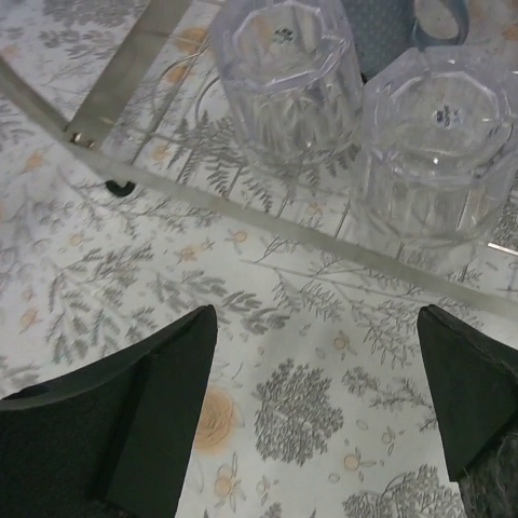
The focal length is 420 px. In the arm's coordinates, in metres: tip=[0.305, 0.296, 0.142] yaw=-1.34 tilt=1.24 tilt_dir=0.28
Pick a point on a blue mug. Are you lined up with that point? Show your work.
Blue mug: at (386, 27)
Where the gripper would land if lowered vertically: (351, 364)
Gap right in the image ≈ 0.034 m
Gap up in the image ≈ 0.170 m
Image right, in the arm's axes = (cos(yaw), sin(yaw)) = (cos(-1.34), sin(-1.34)) = (0.229, -0.973)
Image up, in the arm's axes = (-sin(yaw), cos(yaw)) = (0.973, 0.229)
Move = gap right × image right + gap up × image up = 0.034 × (0.229, -0.973) + 0.170 × (0.973, 0.229) = (0.173, 0.006) m
Goal = tip + move = (0.305, 0.296) + (0.173, 0.006) = (0.478, 0.302) m
Length of the move = √(0.173² + 0.006²) = 0.173 m
Lined up (within 0.02 m)? 0.173 ≥ 0.02, so no
